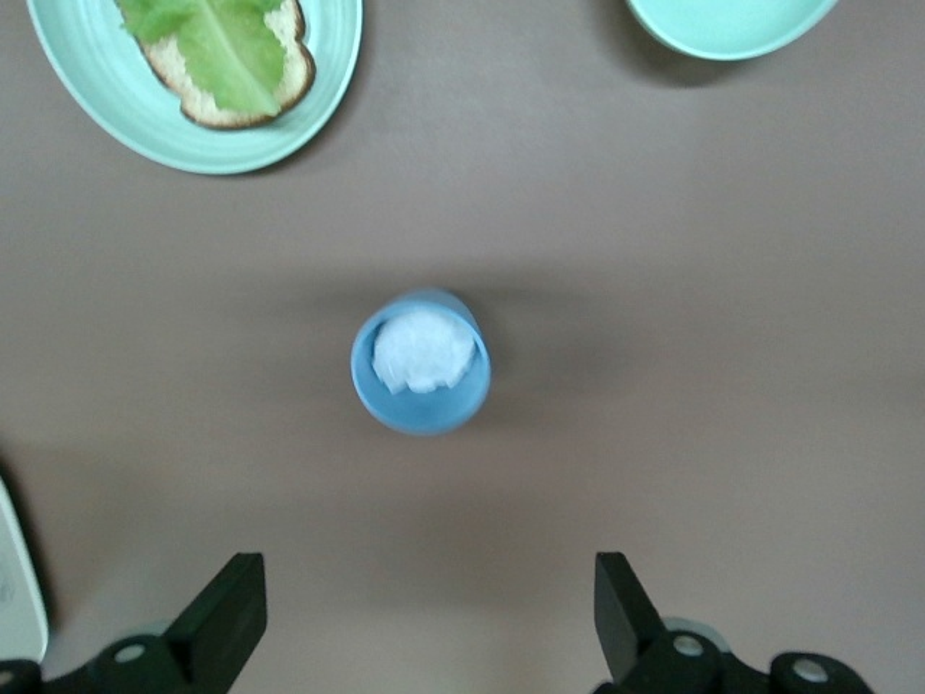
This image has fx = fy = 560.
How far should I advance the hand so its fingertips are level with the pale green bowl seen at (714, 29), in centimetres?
About 19.8 cm along the axis.
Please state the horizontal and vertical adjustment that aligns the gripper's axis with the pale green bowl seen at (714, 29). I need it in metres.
It's 0.162 m to the right and 0.244 m up in the gripper's frame.
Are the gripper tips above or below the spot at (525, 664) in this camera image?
In the camera image, the gripper tips are above the spot at (525, 664).
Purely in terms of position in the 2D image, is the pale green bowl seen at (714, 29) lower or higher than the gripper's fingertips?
In the 2D image, the pale green bowl seen at (714, 29) appears higher than the gripper's fingertips.
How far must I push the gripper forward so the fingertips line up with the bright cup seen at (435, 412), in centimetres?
About 18.8 cm.
